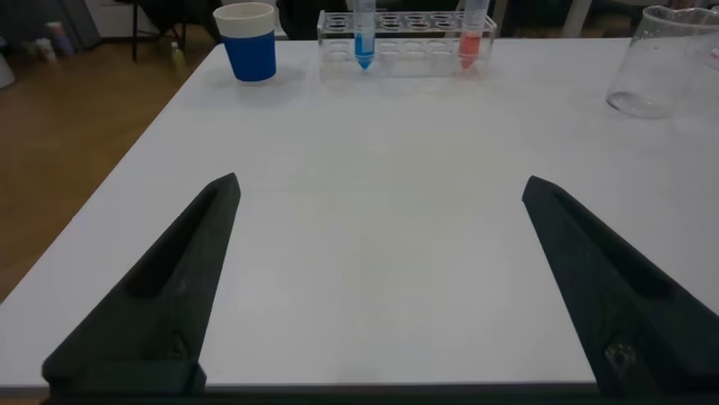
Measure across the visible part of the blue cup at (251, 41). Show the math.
Actual size ≈ 6.4 cm
Edges: (224, 43), (274, 41)
Size in the image = √((274 − 224)² + (43 − 41)²) = 50 px
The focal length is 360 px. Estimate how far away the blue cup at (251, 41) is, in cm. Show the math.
Distance from the camera = focal length × actual size ÷ size in the image = 360 × 6.4 ÷ 50 = 46.1 cm
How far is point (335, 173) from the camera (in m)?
0.357
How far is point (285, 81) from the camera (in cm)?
50.9
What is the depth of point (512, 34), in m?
2.814
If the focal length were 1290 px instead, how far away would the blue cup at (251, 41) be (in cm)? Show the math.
Distance from the camera = focal length × actual size ÷ size in the image = 1290 × 6.4 ÷ 50 = 165.1 cm
